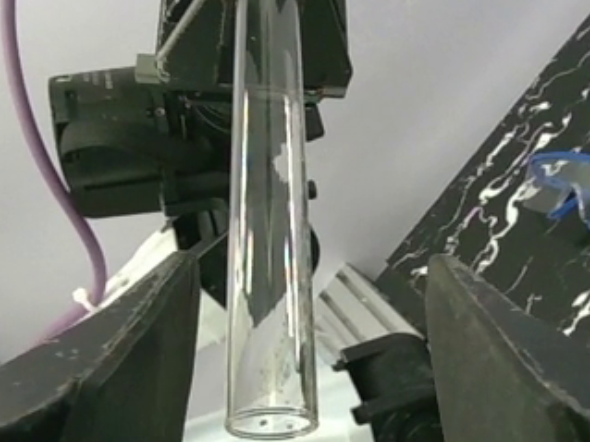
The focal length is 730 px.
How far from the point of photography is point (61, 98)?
33.6 centimetres

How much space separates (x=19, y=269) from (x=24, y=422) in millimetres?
676

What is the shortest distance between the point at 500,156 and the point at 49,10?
0.459 meters

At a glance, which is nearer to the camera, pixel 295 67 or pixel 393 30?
pixel 295 67

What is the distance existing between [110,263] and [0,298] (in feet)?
0.348

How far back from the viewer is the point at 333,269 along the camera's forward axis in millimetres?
829

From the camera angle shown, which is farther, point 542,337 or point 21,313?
point 21,313

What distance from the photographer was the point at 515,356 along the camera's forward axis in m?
0.092

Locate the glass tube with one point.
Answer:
(272,152)

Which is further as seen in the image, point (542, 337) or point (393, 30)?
point (393, 30)

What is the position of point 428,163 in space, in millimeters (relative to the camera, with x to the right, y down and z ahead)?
(151, -65, 814)

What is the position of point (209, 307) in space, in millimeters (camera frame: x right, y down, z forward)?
(-45, 46, 390)

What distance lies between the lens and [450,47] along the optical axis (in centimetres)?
77.4

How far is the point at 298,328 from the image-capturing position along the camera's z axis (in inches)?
5.70

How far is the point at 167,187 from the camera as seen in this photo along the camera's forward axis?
1.172 feet

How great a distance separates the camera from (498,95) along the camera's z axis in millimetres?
784

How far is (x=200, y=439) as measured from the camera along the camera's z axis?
46.6 centimetres

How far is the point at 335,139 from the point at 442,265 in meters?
0.639
